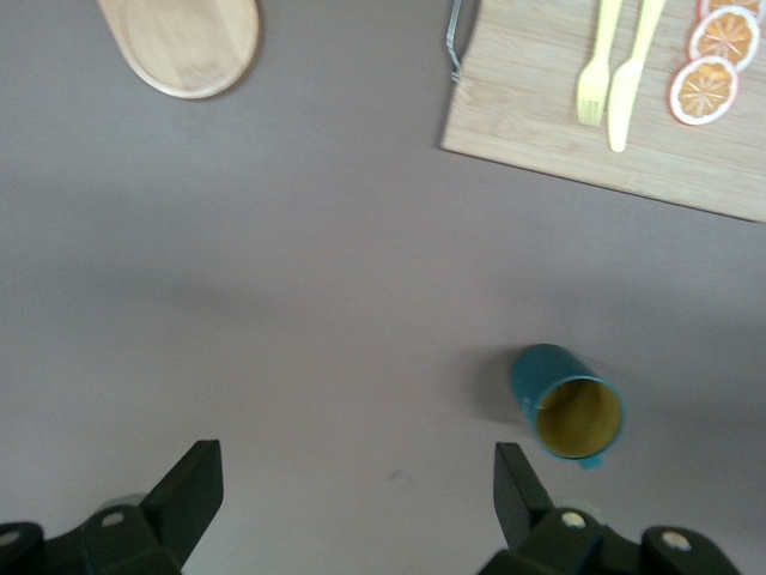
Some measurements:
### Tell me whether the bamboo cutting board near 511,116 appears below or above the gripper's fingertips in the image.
Above.

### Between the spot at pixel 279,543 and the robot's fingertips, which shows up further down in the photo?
The spot at pixel 279,543.

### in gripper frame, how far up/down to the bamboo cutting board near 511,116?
0.203 metres up.

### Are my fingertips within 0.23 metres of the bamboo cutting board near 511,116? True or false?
False.

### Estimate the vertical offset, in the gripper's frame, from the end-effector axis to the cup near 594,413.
0.078 metres down.

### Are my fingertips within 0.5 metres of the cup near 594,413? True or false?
True.

